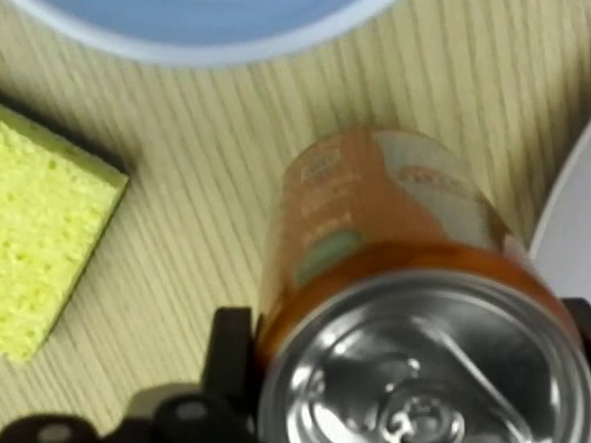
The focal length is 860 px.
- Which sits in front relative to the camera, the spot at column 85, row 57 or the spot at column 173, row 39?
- the spot at column 173, row 39
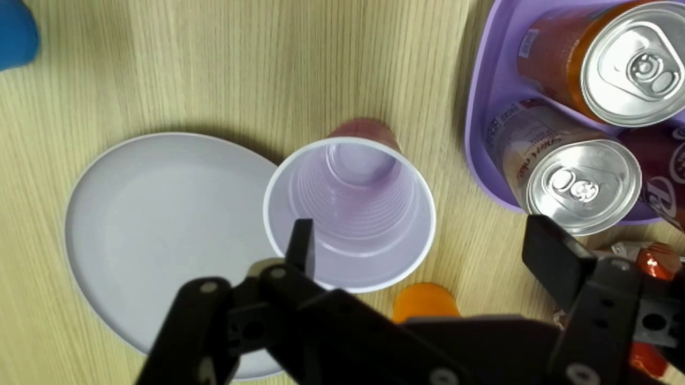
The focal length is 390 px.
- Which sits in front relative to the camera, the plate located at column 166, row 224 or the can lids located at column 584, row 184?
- the can lids
